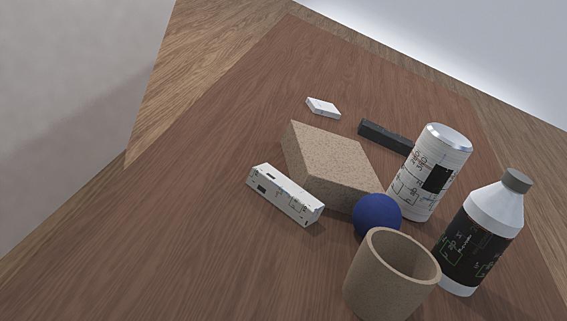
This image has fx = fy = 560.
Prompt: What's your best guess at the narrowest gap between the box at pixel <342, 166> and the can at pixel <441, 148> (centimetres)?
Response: 3 centimeters

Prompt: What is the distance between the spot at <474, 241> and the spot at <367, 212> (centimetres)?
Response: 12 centimeters

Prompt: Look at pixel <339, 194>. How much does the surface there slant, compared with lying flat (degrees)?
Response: 90 degrees

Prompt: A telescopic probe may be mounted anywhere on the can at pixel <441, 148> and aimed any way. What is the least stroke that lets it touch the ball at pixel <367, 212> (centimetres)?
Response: 7 centimeters

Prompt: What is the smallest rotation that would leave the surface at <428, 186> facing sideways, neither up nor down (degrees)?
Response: 0 degrees

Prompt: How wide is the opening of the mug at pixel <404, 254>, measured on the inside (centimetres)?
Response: 7 centimeters

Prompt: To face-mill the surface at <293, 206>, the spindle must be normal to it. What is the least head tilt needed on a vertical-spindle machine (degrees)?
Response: 90 degrees

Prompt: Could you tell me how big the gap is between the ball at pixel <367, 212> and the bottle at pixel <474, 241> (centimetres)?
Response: 5 centimeters

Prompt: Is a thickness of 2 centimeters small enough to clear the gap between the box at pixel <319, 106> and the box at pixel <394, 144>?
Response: yes

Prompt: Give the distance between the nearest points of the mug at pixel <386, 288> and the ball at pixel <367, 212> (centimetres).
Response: 3 centimeters

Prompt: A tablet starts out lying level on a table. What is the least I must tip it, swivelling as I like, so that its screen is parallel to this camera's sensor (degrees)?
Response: 65 degrees

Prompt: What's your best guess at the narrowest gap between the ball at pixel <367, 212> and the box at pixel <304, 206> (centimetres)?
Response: 4 centimeters

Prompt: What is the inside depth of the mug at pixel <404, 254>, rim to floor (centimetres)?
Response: 6 centimeters

